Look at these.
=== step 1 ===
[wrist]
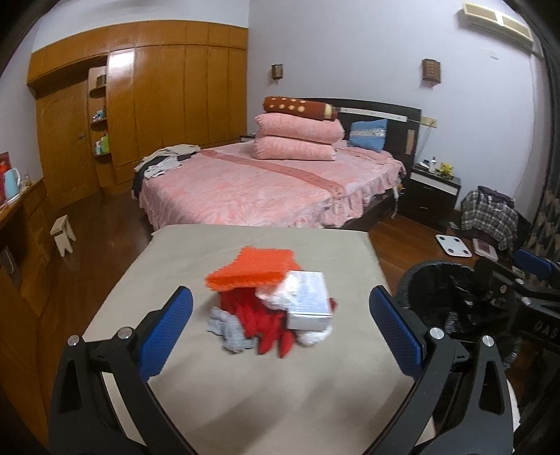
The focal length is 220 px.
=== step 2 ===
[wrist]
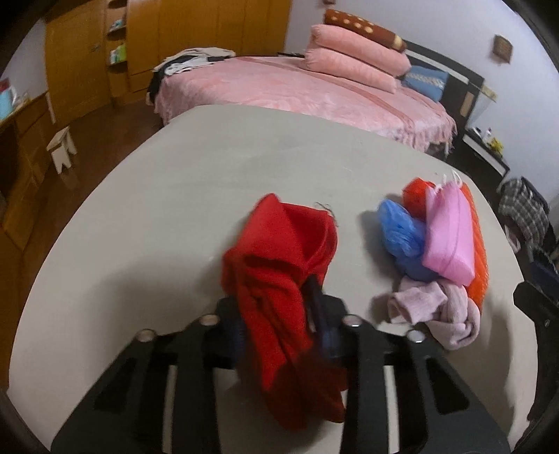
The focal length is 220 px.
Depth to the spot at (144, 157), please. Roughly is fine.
0.2 m.
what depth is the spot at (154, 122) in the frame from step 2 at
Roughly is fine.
Depth: 1.5 m.
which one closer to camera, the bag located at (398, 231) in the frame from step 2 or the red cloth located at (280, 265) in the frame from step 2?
The red cloth, it seems.
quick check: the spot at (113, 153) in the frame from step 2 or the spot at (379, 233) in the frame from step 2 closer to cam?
The spot at (379, 233) in the frame from step 2, I think.
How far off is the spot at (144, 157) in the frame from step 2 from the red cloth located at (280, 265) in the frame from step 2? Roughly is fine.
Roughly 0.2 m in a straight line.
